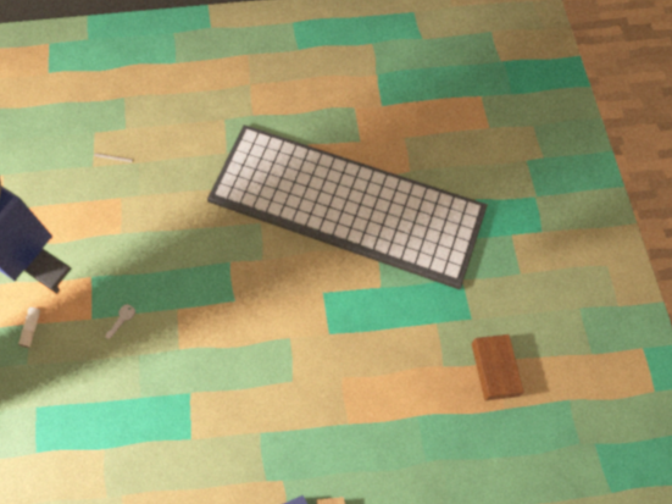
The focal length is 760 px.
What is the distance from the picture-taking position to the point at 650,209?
206.9 centimetres

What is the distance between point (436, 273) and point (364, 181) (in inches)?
6.38

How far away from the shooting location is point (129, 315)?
96.4 cm

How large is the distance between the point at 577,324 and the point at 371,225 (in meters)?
0.289

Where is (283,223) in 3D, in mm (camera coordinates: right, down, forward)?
(-71, -38, 1020)

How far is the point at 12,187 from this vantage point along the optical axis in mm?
1035

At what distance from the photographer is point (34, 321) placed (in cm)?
94.5

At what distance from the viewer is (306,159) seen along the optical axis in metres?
1.061

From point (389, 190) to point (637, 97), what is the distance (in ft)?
4.745

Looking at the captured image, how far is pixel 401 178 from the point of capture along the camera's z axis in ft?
3.475

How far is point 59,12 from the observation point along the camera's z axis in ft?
3.783

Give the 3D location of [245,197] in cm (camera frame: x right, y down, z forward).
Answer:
(-12.3, -7.5, 103.0)

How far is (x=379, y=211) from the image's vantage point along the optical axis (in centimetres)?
103.6
